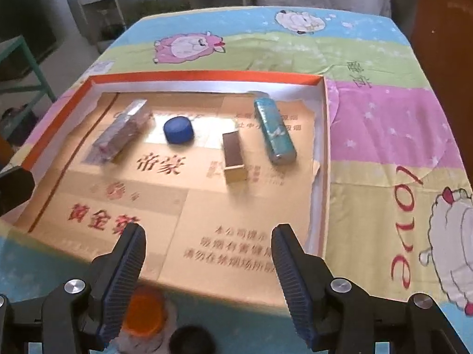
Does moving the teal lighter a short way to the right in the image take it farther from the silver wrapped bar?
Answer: yes
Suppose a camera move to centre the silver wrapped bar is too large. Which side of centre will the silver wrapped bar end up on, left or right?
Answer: right
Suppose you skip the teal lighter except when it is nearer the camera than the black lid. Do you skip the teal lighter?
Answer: yes
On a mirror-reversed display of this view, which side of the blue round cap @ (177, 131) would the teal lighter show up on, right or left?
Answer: left
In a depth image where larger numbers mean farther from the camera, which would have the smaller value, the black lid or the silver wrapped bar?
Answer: the black lid
